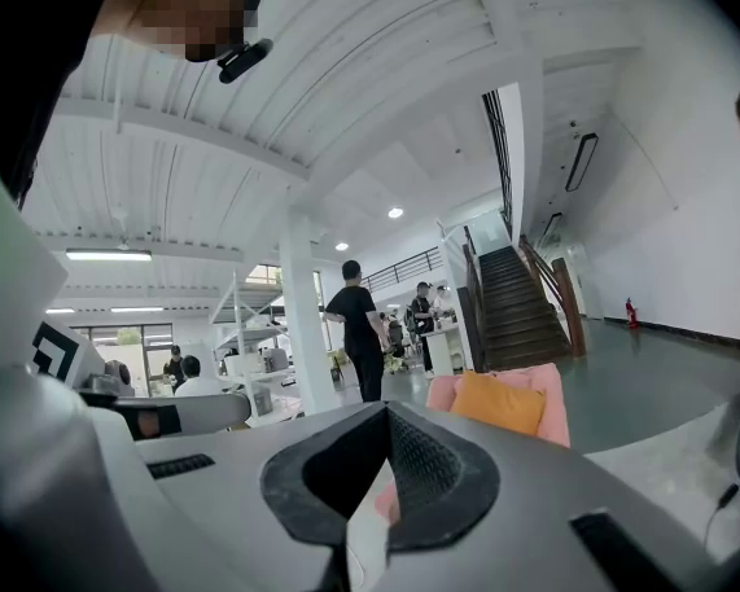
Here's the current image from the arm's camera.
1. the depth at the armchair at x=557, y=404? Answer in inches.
19.0
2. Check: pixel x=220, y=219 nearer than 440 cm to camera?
yes
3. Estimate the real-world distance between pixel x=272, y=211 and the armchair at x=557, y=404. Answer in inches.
119.3
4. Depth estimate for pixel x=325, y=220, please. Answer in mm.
7019
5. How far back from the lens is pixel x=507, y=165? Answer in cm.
277.7
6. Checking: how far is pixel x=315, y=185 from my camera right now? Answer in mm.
1782
